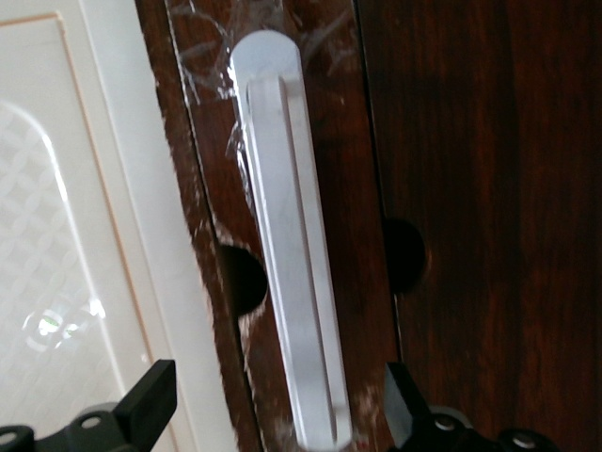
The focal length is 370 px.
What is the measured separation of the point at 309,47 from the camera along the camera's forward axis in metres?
0.16

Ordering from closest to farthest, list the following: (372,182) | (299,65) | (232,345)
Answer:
(299,65) → (372,182) → (232,345)

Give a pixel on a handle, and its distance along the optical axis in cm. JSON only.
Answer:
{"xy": [293, 254], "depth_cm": 16.5}

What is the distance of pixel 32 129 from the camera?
18.0 cm

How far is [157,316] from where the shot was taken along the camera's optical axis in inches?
7.98

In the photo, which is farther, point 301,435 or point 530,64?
point 301,435

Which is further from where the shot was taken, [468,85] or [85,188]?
[85,188]

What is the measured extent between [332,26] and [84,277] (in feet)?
0.59

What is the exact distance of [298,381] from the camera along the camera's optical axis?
17.9cm

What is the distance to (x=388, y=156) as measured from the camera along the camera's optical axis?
174 millimetres

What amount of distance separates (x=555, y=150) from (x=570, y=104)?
2.1 cm

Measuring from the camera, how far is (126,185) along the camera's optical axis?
0.18m

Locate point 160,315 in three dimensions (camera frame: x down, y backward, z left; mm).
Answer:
(47, -202, 80)

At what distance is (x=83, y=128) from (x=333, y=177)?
0.13 meters

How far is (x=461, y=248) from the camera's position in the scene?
0.597ft

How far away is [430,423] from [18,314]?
22.3cm

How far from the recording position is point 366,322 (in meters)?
0.19

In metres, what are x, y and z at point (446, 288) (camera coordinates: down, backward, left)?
(0.030, -0.187, -0.073)
